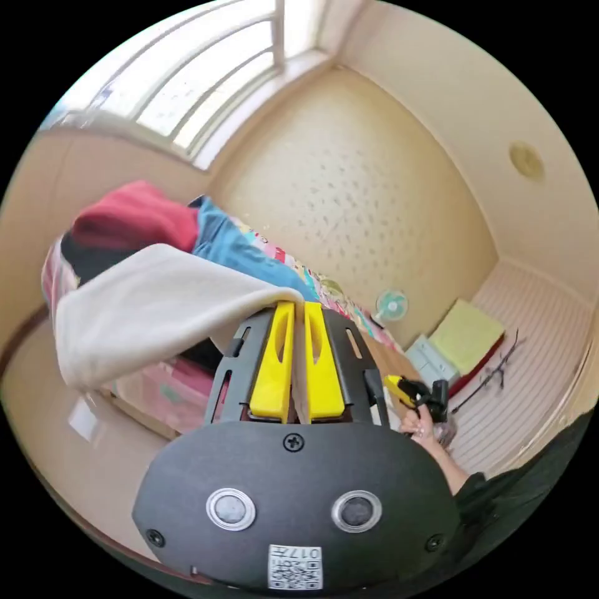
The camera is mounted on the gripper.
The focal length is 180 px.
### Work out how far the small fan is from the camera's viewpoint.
Somewhere near 9.5 ft.

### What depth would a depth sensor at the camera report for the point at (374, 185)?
Somewhere near 7.9 ft.

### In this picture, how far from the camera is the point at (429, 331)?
The camera is 12.6 ft from the point at (429, 331).

